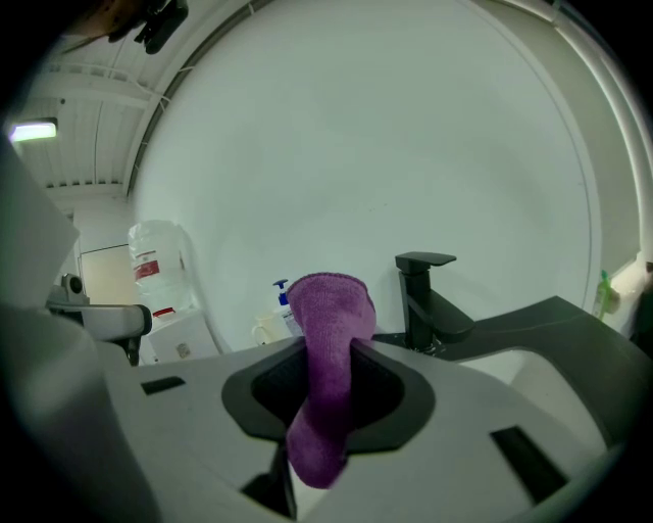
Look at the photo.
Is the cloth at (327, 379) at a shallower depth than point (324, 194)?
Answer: Yes
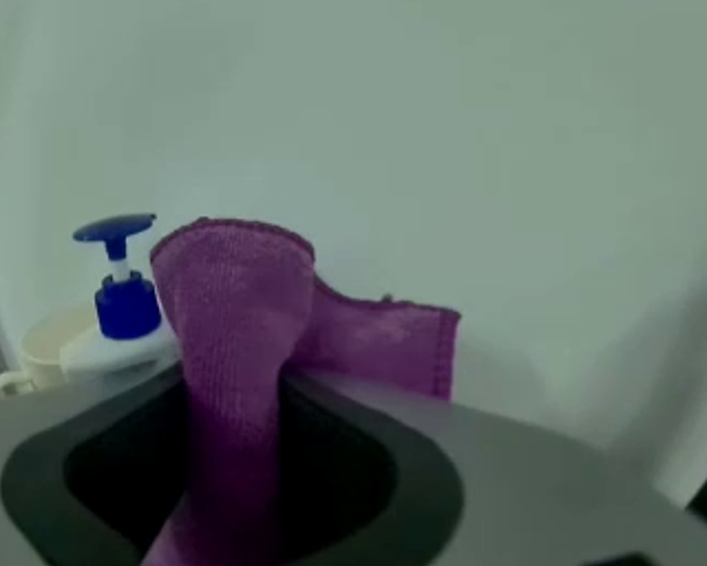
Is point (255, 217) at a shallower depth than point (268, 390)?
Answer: No
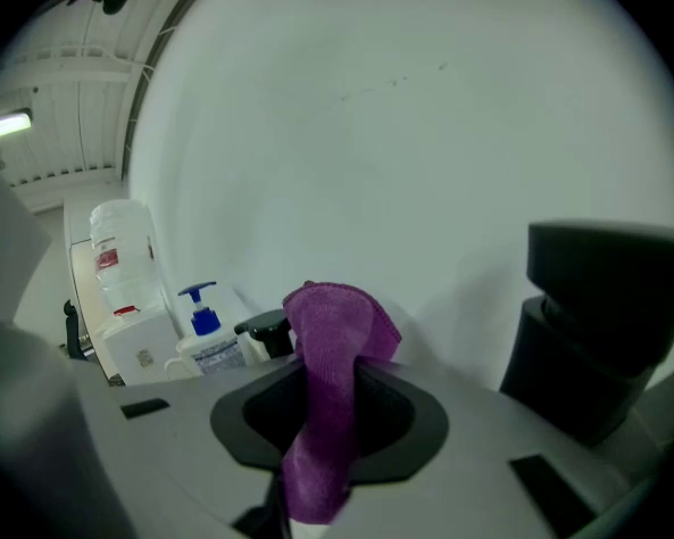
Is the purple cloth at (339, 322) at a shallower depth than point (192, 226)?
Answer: Yes
